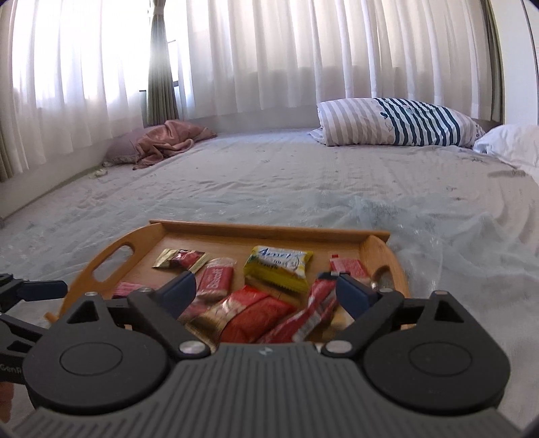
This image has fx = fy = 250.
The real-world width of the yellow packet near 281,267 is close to 6.1 cm.
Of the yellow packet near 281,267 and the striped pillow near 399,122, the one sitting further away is the striped pillow.
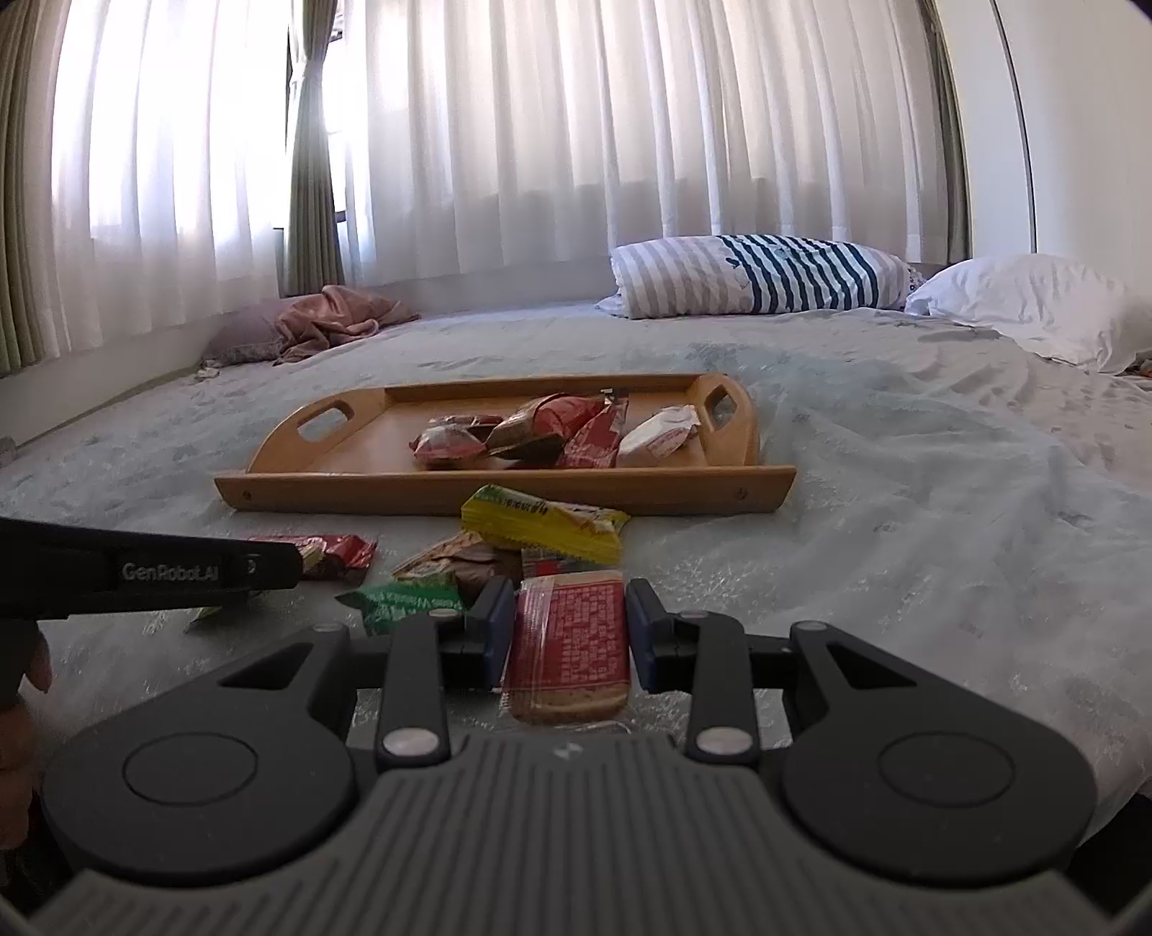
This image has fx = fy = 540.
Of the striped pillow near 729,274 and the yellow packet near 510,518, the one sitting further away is the striped pillow.
